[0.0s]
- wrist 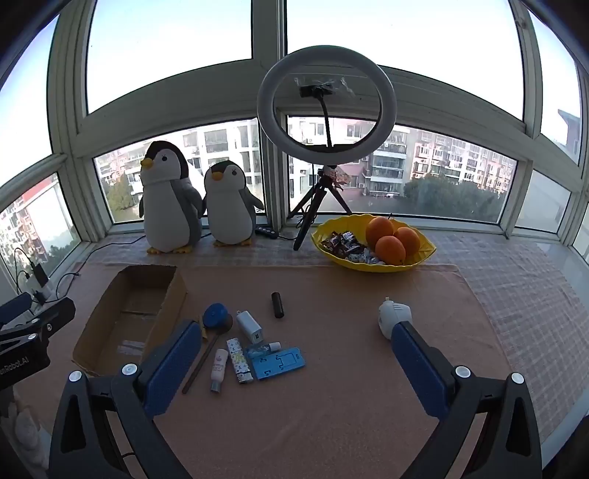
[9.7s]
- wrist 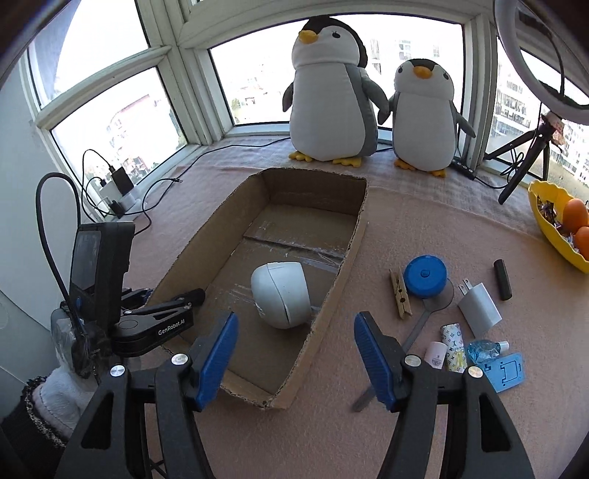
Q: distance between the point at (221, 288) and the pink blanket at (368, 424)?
223mm
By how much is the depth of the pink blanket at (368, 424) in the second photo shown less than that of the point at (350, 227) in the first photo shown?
432mm
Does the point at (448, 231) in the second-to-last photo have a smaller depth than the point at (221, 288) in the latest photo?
No
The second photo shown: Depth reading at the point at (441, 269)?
204mm
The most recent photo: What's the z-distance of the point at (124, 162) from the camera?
444mm
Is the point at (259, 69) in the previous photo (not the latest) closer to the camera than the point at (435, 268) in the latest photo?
No
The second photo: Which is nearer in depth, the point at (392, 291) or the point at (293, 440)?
The point at (293, 440)
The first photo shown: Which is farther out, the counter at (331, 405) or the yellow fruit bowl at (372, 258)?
The yellow fruit bowl
